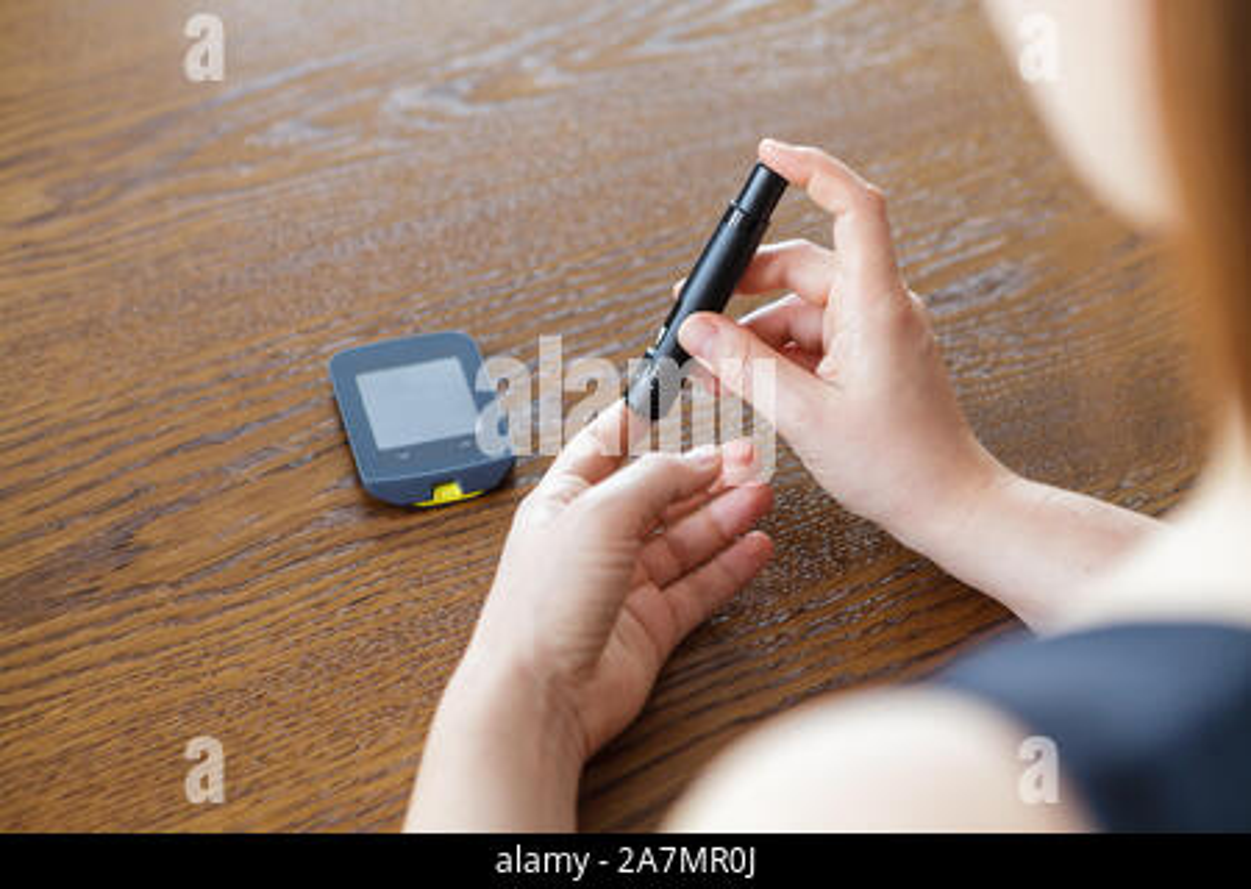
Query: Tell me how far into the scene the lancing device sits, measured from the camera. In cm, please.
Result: I'd say 73.9 cm.
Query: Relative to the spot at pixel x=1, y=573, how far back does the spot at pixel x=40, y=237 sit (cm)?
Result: 13.1 cm behind.
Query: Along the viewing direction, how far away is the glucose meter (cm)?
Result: Somewhere near 74.7 cm.
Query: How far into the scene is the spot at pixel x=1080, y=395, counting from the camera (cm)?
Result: Its depth is about 77.3 cm.
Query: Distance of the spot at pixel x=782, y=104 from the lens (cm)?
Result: It's 91.2 cm away.
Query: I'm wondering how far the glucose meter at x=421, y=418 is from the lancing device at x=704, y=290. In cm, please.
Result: Around 11.3 cm.
